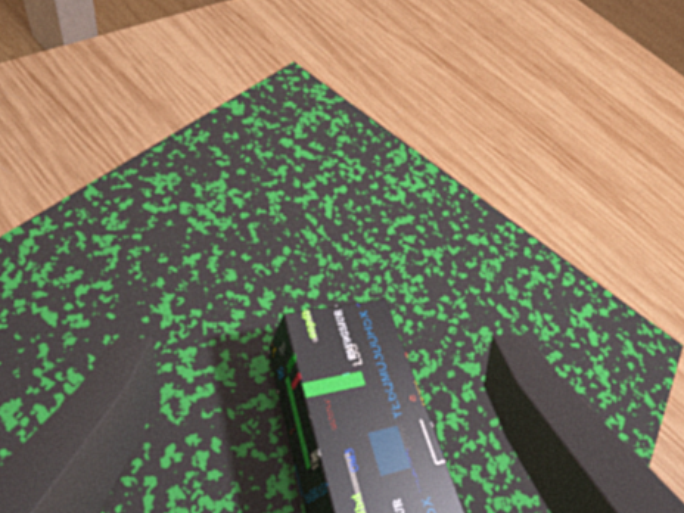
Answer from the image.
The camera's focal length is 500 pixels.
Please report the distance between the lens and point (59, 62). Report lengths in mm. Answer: Depth: 374 mm.
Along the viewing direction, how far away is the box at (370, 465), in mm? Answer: 228 mm or so.
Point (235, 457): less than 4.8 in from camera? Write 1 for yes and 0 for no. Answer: 0
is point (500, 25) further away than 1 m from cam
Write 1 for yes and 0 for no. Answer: 0
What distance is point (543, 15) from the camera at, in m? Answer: Maybe 0.626 m.
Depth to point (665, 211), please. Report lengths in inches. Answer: Looks like 18.9 in.
